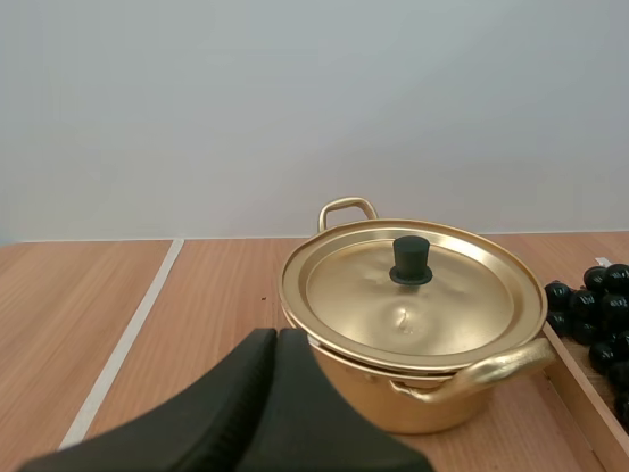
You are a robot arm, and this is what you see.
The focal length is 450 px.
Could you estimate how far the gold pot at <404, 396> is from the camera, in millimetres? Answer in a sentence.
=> The z-distance from the camera to the gold pot at <404, 396> is 236 millimetres.
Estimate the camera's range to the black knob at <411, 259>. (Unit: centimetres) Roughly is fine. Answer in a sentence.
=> In camera coordinates, the black knob at <411, 259> has a depth of 28 centimetres.
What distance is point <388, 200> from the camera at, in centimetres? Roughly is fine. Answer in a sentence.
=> Seen from the camera, point <388, 200> lies at a depth of 49 centimetres.
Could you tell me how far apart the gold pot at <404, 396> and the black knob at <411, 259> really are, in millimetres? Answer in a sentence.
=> distance from the gold pot at <404, 396> to the black knob at <411, 259> is roughly 83 millimetres
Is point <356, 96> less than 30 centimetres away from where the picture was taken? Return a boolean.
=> false
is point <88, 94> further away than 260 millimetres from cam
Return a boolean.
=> true
